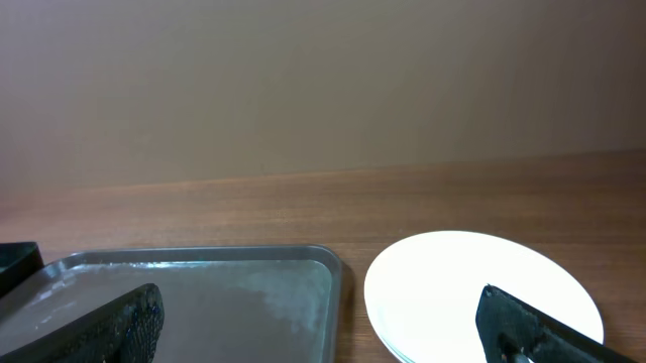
Query: Can you estimate how far pixel (255,281) is from pixel (291,101) in centimetres? Roughly is fine.
Result: 34
Query: Which has the larger distance to the camera, pixel (255,281) or pixel (267,47)?
Result: pixel (267,47)
Query: What's the depth of pixel (291,101) in this frame in centimetres? Roughly is fine.
Result: 59
Query: What is the depth separation between pixel (558,248) and pixel (181,58), the farther of the two in centimetres? Roughly is fine.
Result: 23
Query: Check which of pixel (321,307) and pixel (148,204) is farther from the camera.
Result: pixel (148,204)
Query: how far is it pixel (321,307) to pixel (148,204)
In centimetres, please. Roughly is fine.
Result: 44
